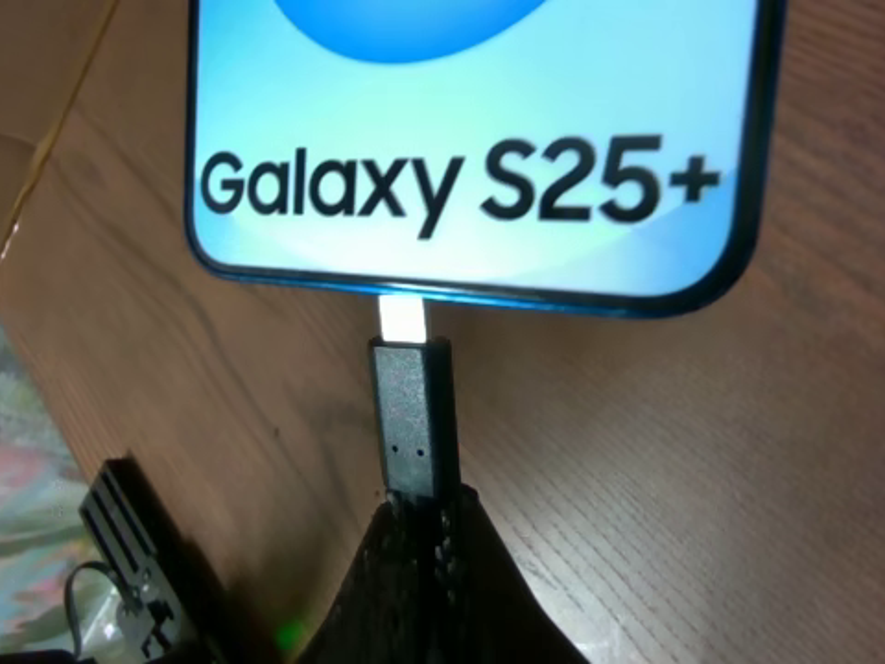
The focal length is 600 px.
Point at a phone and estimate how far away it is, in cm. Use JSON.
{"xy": [463, 150], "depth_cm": 7.1}
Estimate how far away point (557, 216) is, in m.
0.07
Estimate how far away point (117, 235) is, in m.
0.57
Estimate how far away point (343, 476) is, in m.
0.39
